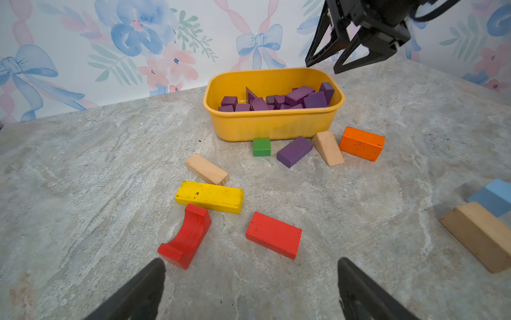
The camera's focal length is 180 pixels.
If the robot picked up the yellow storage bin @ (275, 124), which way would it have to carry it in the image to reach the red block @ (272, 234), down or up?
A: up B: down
B
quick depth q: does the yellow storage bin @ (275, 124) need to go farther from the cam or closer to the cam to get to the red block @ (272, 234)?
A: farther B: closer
B
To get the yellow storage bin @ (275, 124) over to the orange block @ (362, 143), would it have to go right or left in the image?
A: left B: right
B
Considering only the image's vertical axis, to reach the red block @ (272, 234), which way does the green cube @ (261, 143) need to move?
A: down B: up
A
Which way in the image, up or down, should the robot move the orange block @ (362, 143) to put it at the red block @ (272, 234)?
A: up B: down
B
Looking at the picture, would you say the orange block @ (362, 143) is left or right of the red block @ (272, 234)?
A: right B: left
A
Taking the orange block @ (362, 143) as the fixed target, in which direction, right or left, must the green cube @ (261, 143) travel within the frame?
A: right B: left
A
